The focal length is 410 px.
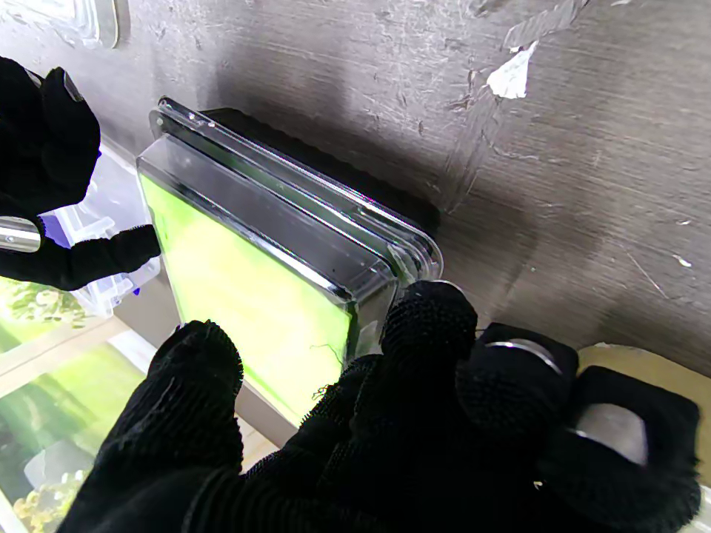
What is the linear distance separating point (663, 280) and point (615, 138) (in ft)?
0.16

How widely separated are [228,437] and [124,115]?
0.26 meters

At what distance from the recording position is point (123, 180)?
0.31 meters

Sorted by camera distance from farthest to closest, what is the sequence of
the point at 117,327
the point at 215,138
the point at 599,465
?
the point at 117,327 > the point at 215,138 > the point at 599,465

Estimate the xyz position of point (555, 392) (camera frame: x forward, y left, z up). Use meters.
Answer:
(0.088, -0.043, -0.027)

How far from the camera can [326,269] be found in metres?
0.14

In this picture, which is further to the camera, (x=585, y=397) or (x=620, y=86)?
(x=620, y=86)

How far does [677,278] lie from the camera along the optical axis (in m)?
0.13

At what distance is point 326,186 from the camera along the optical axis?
150 millimetres

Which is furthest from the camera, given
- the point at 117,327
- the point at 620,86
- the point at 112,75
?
the point at 117,327

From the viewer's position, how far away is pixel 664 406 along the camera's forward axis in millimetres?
82

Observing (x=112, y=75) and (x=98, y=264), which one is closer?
(x=98, y=264)

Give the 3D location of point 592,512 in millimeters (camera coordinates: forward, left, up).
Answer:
(74, -44, -45)

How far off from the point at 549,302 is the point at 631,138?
2.55 inches

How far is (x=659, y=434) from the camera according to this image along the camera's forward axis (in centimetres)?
7.8

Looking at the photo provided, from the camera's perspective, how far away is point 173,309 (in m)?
0.40

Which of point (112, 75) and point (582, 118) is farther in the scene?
point (112, 75)

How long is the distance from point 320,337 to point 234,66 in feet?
0.44

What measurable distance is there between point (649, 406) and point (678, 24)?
0.09 m

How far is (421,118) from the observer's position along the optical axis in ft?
0.50

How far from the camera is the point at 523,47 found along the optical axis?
123 mm

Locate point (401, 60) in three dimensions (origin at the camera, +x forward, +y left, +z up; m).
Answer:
(0.146, -0.016, 0.072)

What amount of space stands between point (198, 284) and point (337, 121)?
102 mm
